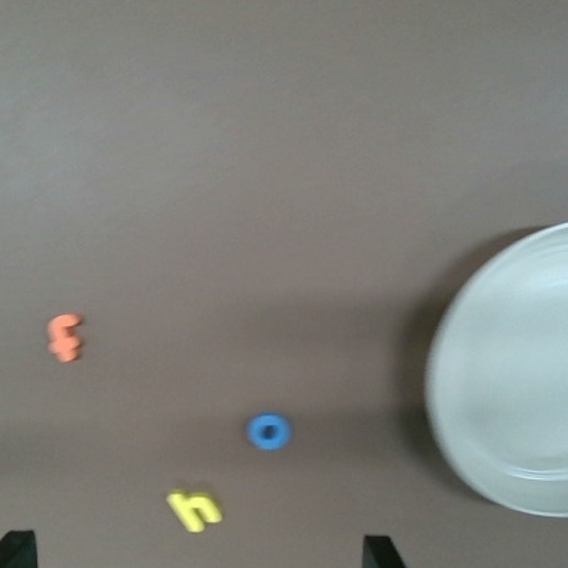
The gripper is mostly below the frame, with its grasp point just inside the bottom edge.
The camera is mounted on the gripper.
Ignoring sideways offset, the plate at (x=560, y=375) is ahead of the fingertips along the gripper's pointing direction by 20.6 cm.
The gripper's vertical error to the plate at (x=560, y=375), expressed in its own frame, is 1.6 cm up.
